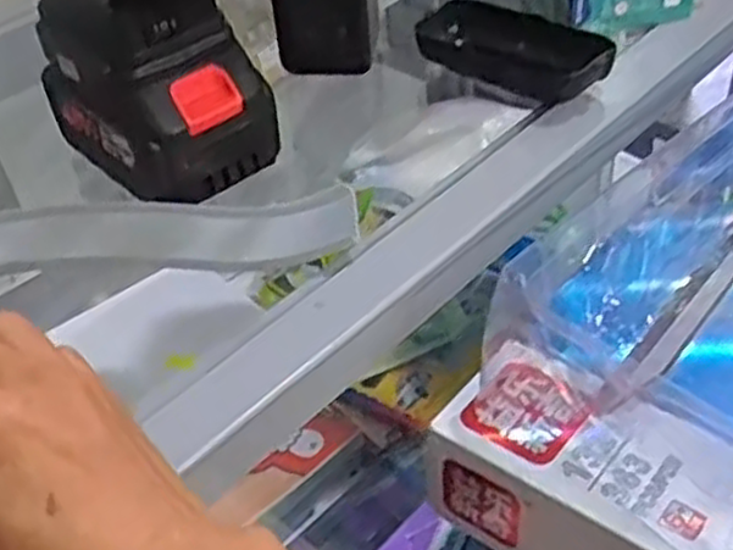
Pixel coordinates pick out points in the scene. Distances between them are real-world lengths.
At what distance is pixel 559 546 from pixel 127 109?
27.7cm

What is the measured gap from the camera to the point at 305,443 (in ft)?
2.253

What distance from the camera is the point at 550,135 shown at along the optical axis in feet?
1.613

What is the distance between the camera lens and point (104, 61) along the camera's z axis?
423 mm

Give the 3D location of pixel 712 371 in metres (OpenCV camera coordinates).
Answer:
(0.160, 0.044, 0.420)

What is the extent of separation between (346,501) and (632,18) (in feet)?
1.321

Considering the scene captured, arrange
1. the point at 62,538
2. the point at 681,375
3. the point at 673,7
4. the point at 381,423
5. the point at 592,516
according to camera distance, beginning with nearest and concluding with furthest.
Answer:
the point at 62,538 < the point at 592,516 < the point at 681,375 < the point at 673,7 < the point at 381,423

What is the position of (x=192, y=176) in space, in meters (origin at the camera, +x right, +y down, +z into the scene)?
(-0.083, -0.047, 0.439)

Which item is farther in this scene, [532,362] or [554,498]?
[532,362]

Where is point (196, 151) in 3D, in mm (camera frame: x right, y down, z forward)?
(-80, -58, 435)

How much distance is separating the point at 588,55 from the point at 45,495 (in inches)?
15.05

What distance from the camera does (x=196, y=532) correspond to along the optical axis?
28.2 cm

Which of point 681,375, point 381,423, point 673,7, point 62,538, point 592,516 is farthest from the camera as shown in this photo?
point 381,423

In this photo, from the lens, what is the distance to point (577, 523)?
37.8 centimetres

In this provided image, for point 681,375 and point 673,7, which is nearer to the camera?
point 681,375

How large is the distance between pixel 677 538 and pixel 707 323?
0.130 meters

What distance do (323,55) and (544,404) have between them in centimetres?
24.7

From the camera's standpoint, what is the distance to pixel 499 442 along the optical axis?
403 mm

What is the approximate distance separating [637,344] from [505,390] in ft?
0.222

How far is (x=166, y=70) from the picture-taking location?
1.389 feet

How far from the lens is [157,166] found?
0.428m

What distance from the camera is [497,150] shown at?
1.621 ft
